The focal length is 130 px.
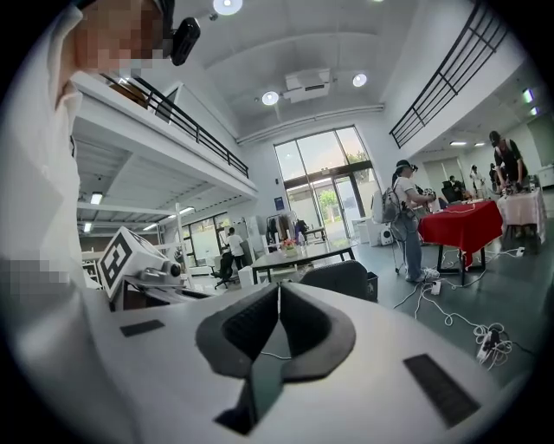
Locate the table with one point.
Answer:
(303,252)

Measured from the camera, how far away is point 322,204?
4682mm

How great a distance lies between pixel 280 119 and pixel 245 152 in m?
1.946

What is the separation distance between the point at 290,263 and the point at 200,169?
2.173 metres

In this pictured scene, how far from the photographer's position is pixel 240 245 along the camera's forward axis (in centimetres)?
391.4

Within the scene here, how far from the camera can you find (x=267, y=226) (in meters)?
4.428

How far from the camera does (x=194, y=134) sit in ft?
7.667

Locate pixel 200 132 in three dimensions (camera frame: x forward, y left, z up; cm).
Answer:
(251.8, 185.6, 202.5)

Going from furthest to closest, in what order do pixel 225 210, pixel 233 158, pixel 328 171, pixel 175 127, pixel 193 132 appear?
pixel 225 210 > pixel 328 171 > pixel 233 158 > pixel 193 132 > pixel 175 127

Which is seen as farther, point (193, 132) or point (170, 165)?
point (193, 132)

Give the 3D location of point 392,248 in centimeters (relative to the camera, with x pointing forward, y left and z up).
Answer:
(239.1, -262.4, -71.7)

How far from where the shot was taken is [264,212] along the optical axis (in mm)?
4803

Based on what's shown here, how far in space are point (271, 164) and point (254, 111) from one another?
2.305 m

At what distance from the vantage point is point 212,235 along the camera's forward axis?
537.7 cm

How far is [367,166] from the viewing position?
4.232m

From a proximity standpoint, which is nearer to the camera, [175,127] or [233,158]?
[175,127]

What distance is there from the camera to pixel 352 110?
147.95 inches

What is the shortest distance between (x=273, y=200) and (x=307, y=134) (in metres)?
3.055
